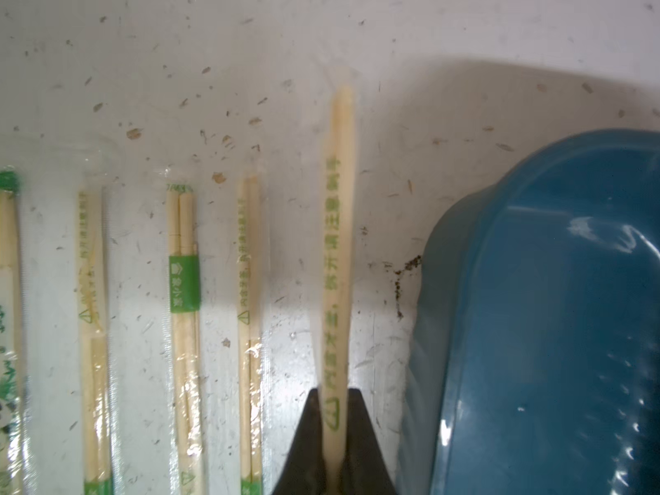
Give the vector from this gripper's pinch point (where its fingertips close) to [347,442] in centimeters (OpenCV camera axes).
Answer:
(0.2, -0.3, -2.4)

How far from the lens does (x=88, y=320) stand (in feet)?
0.47

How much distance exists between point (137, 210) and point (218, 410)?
10.7 centimetres

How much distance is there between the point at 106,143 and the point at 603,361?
11.32 inches

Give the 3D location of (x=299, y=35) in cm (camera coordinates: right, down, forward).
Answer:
(-1.5, -9.9, 13.8)

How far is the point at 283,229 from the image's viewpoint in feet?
0.48

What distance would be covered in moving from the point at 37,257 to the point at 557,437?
29.3 centimetres

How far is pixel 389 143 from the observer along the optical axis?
0.471 feet

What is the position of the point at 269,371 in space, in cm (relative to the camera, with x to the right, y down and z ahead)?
(-3.3, 6.2, 15.0)

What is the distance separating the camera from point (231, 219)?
14.3cm

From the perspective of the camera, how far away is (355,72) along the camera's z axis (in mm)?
140

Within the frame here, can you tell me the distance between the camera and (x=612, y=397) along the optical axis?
0.513 ft

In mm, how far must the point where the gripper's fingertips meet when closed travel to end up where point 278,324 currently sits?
62

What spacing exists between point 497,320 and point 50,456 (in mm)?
247

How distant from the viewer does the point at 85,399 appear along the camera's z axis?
147 millimetres

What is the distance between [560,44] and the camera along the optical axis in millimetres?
143

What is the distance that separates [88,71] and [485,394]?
0.840 ft

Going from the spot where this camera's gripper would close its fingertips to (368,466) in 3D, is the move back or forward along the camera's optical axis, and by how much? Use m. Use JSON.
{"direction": "back", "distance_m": 0.033}

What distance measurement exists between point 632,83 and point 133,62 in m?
0.26

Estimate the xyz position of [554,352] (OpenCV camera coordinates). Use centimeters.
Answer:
(12.5, 5.5, 15.2)

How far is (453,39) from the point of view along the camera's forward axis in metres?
0.14

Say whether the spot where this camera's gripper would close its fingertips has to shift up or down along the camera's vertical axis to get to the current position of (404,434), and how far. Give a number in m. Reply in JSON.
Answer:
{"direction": "down", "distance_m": 0.045}
